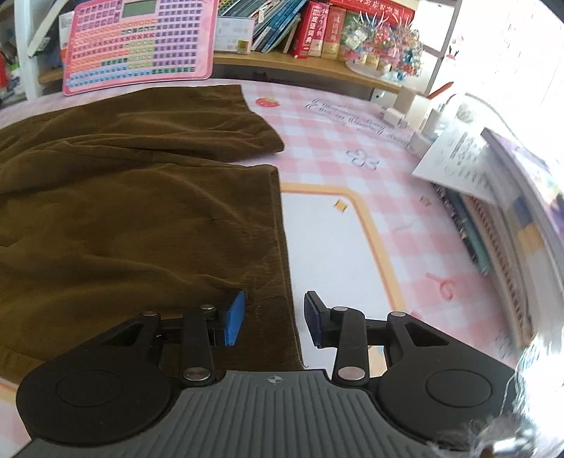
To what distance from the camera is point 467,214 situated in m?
0.268

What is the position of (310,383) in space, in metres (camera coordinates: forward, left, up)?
(0.054, -0.008, -0.035)

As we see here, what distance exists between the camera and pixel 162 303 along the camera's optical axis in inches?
5.20

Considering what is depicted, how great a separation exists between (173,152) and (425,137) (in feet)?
1.166

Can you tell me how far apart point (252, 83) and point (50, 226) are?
0.415 m

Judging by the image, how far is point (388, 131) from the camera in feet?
1.276

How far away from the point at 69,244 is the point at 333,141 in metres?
0.314

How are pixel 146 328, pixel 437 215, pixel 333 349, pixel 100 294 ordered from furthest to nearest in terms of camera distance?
1. pixel 437 215
2. pixel 333 349
3. pixel 100 294
4. pixel 146 328

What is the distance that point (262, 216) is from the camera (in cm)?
20.0

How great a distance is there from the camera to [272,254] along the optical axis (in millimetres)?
182

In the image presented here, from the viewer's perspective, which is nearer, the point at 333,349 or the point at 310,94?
the point at 333,349

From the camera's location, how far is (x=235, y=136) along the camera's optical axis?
0.267 metres

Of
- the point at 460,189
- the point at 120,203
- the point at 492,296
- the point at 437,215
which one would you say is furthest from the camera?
the point at 437,215

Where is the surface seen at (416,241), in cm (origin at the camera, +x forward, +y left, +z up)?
(23.2, -14.0, -0.6)

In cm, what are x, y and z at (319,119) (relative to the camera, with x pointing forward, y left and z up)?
(36.3, -6.8, 17.4)

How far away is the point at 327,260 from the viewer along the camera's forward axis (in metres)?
0.201

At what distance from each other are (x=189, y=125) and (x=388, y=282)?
26.6cm

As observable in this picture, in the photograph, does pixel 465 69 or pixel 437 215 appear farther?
pixel 465 69

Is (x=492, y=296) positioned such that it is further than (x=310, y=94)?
No

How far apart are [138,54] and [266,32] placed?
0.882 feet

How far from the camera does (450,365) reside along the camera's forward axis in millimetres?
52

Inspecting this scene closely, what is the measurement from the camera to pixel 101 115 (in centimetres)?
25.7

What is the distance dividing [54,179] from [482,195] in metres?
0.440
